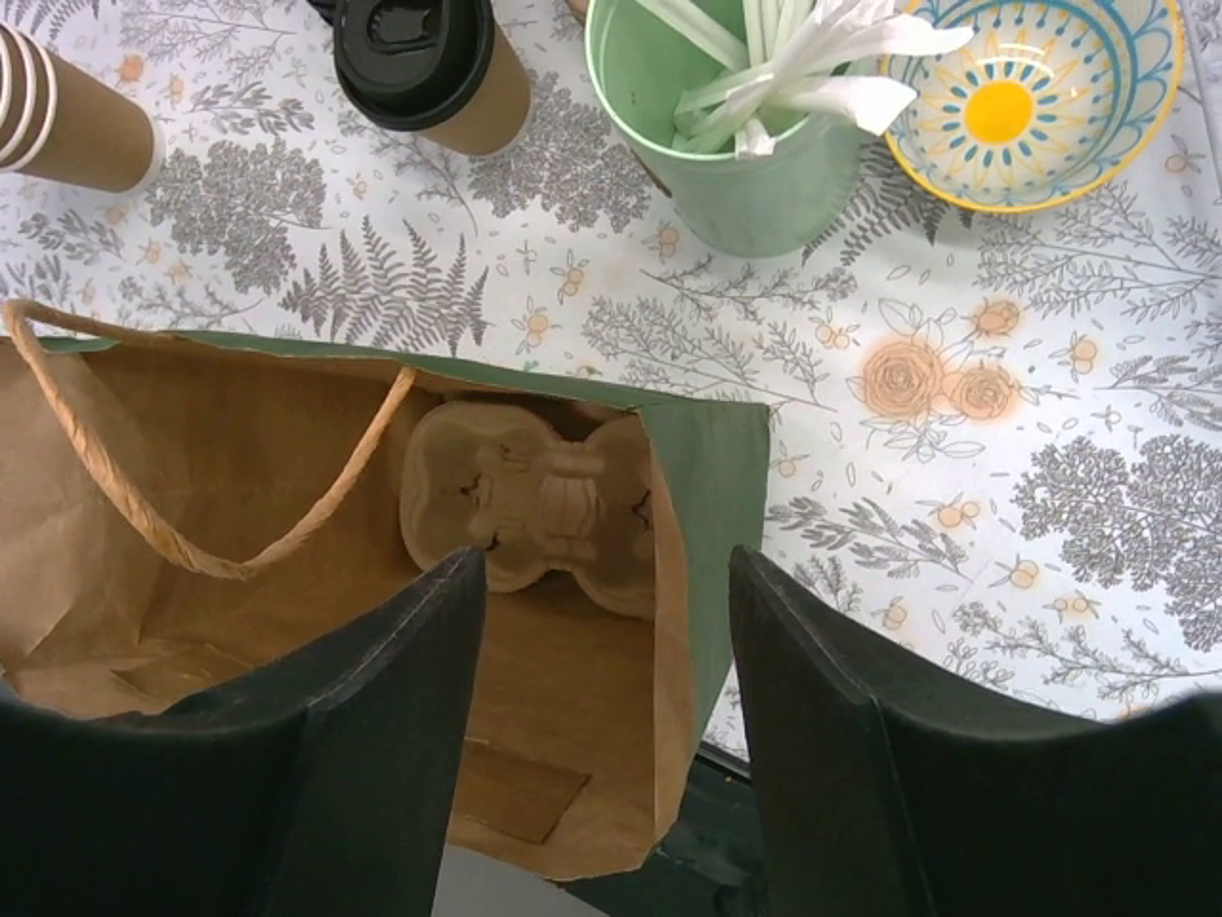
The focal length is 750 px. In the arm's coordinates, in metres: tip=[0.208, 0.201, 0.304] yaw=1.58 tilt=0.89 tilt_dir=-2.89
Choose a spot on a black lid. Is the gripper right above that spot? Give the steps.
Black lid: pixel (413, 58)
Going straight down, the gripper lands at: (755, 494)
Offset right in the picture ≈ -0.153 m
Offset up in the picture ≈ 0.212 m
Picture right, in the arm's axes = (cos(yaw), sin(yaw)) = (cos(1.58), sin(1.58)) = (-0.009, 1.000)
Picture up, in the arm's axes = (-sin(yaw), cos(yaw)) = (-1.000, -0.009)
Move = offset right × picture right + offset up × picture up = -0.153 × (-0.009, 1.000) + 0.212 × (-1.000, -0.009) = (-0.211, -0.155) m
Target = tip + move = (0.208, 0.201) + (-0.211, -0.155) = (-0.003, 0.046) m
Length of the move = √((-0.211)² + (-0.155)²) = 0.262 m
Lined up (within 0.02 m)? 0.262 ≥ 0.02, so no
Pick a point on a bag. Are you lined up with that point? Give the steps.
Bag: pixel (201, 449)
Going straight down, the gripper lands at: (755, 494)
Offset right in the picture ≈ -0.204 m
Offset up in the picture ≈ 0.024 m
Picture right, in the arm's axes = (cos(yaw), sin(yaw)) = (cos(1.58), sin(1.58)) = (-0.009, 1.000)
Picture up, in the arm's axes = (-sin(yaw), cos(yaw)) = (-1.000, -0.009)
Move = offset right × picture right + offset up × picture up = -0.204 × (-0.009, 1.000) + 0.024 × (-1.000, -0.009) = (-0.022, -0.204) m
Target = tip + move = (0.208, 0.201) + (-0.022, -0.204) = (0.186, -0.003) m
Length of the move = √((-0.022)² + (-0.204)²) = 0.205 m
Lined up (within 0.02 m)? 0.205 ≥ 0.02, so no
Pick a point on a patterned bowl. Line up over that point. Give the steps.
Patterned bowl: pixel (1024, 119)
Going straight down, the gripper lands at: (755, 494)
Offset right in the picture ≈ 0.133 m
Offset up in the picture ≈ 0.188 m
Picture right, in the arm's axes = (cos(yaw), sin(yaw)) = (cos(1.58), sin(1.58)) = (-0.009, 1.000)
Picture up, in the arm's axes = (-sin(yaw), cos(yaw)) = (-1.000, -0.009)
Move = offset right × picture right + offset up × picture up = 0.133 × (-0.009, 1.000) + 0.188 × (-1.000, -0.009) = (-0.189, 0.131) m
Target = tip + move = (0.208, 0.201) + (-0.189, 0.131) = (0.019, 0.332) m
Length of the move = √((-0.189)² + 0.131²) = 0.230 m
Lined up before the move (within 0.02 m)? 0.230 ≥ 0.02, so no
